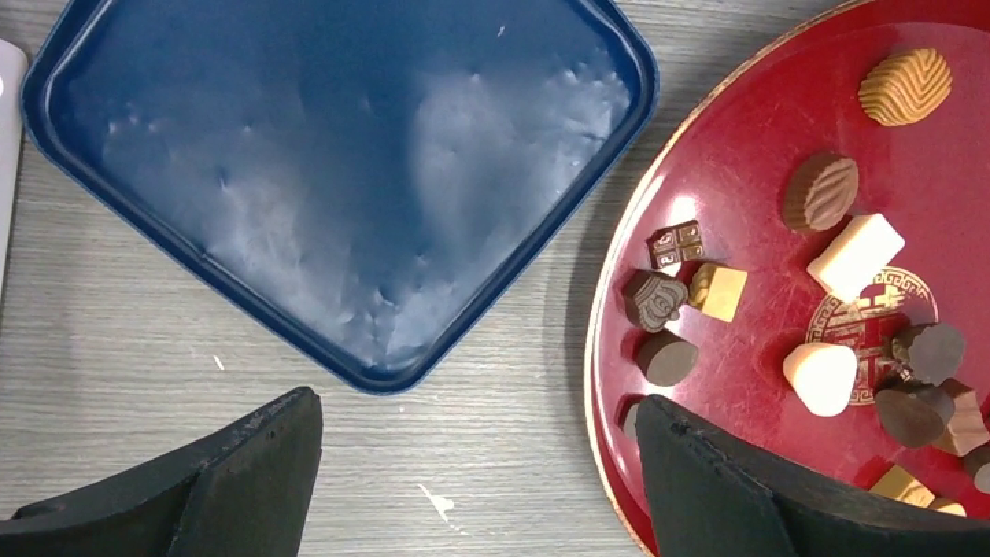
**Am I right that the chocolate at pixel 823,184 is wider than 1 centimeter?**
yes

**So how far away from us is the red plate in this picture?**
That's 27.2 centimeters.

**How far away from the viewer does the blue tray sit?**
The blue tray sits about 24.1 centimeters away.

